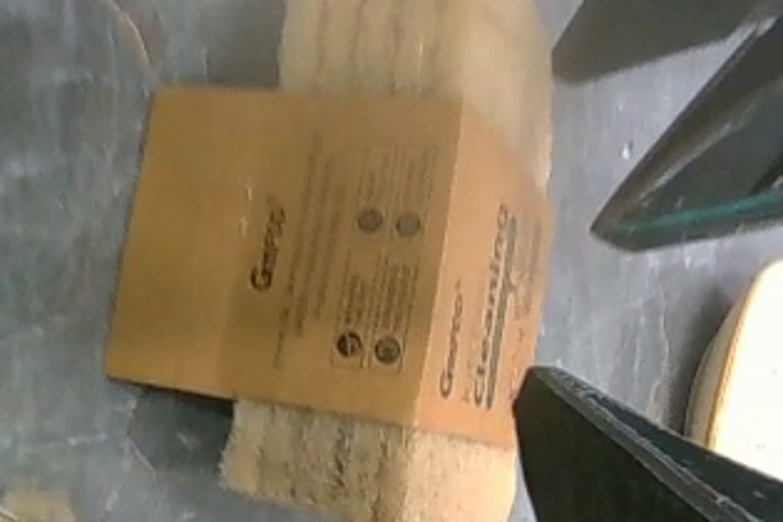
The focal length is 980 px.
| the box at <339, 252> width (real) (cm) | 7.4 |
